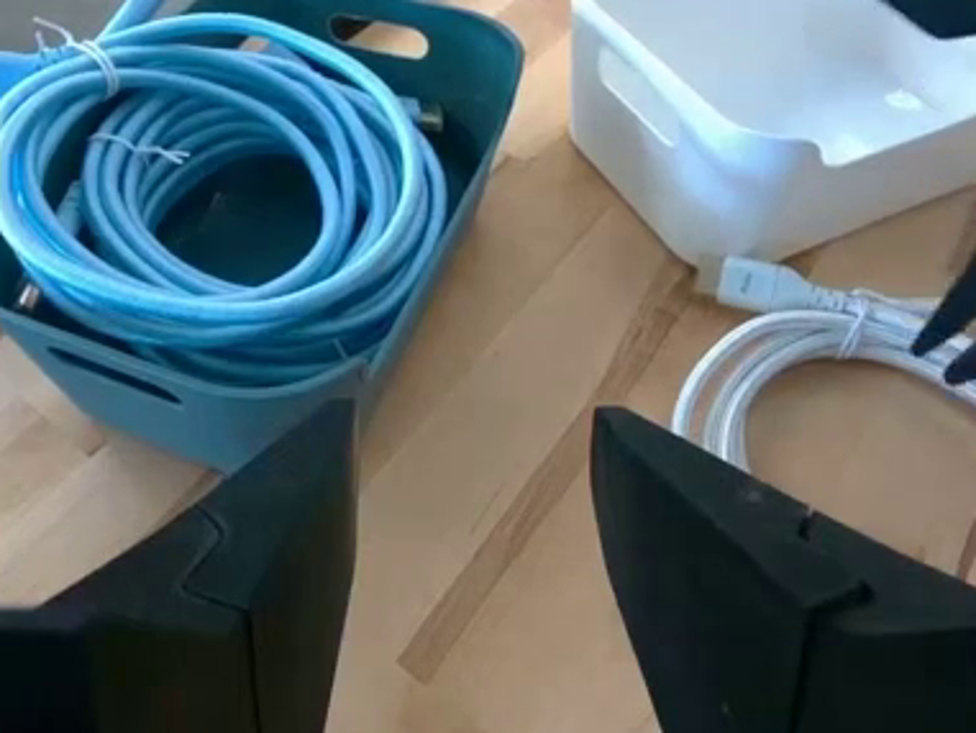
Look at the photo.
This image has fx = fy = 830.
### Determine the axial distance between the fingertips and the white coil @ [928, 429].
roughly 0.171 metres

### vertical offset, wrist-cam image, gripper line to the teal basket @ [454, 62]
up: 0.026 metres

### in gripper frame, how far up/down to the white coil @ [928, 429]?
down: 0.095 metres

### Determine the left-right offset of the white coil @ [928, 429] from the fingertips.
right: 0.184 metres

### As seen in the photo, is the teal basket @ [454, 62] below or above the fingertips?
above

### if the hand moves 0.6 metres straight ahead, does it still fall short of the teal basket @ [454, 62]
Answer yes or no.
no

